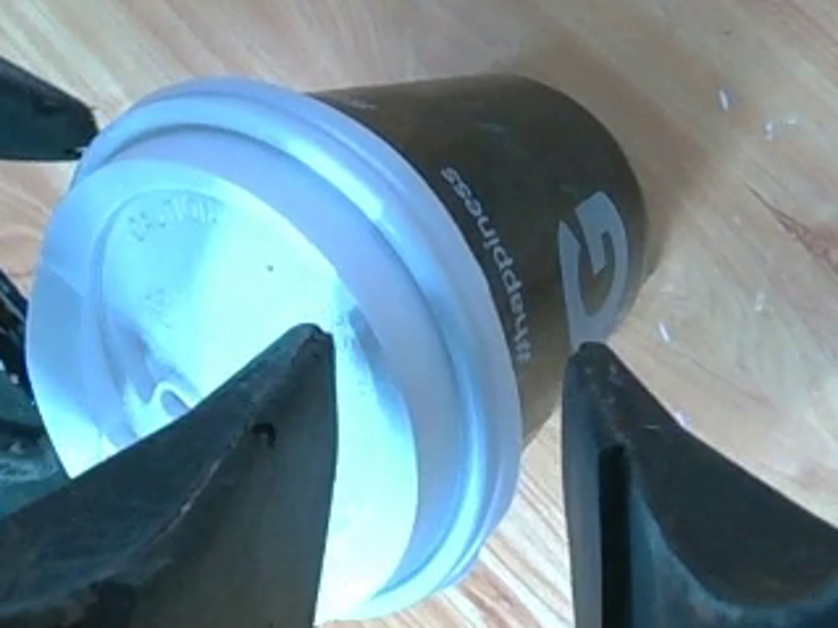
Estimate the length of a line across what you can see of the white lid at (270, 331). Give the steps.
Actual span ≈ 8.2 cm
Edge pixels: (60, 207), (515, 475)
Span in the image = √((515 - 60)² + (475 - 207)²) = 528 px
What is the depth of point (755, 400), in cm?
24.3
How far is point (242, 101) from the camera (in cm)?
16.0
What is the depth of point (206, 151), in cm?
15.8
